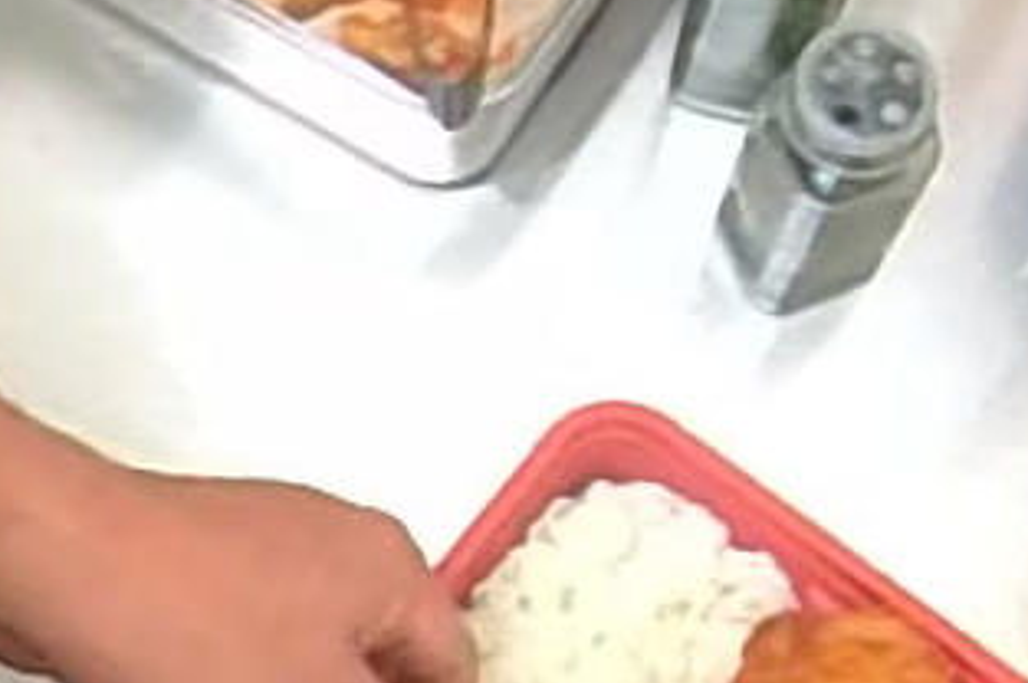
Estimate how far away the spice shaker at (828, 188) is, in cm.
60.1
